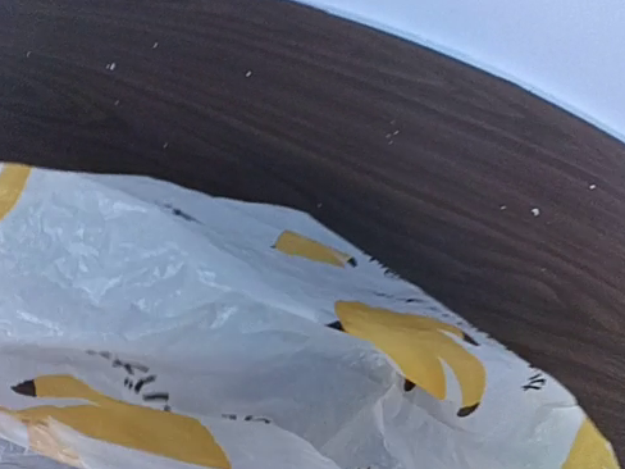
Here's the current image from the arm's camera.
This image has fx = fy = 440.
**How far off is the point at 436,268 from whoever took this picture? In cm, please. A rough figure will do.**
Approximately 30 cm.

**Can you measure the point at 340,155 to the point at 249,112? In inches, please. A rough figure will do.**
Approximately 3 in.

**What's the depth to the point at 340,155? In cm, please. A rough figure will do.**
Approximately 34 cm.

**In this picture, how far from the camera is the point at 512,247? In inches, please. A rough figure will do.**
Approximately 12 in.

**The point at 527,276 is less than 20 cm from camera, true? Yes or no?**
No.

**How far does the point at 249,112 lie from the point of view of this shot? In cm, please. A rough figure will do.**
Approximately 36 cm.

